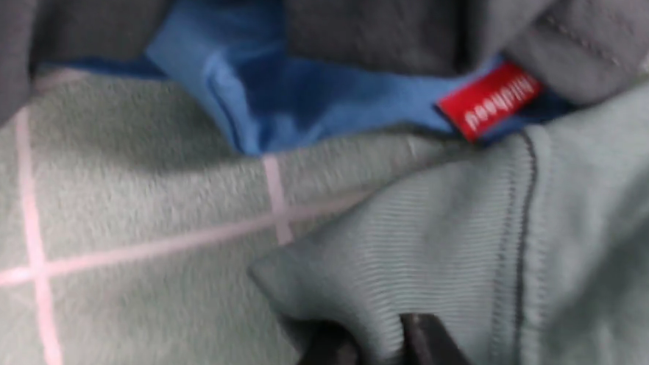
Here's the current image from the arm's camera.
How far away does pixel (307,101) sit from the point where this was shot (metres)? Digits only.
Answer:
0.118
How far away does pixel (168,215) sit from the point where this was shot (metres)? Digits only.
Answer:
0.130
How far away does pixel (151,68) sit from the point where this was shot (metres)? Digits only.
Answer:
0.132
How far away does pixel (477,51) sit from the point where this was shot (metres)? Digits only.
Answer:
0.101
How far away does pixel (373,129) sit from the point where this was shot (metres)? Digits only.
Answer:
0.130
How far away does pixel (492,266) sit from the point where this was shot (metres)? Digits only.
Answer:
0.118
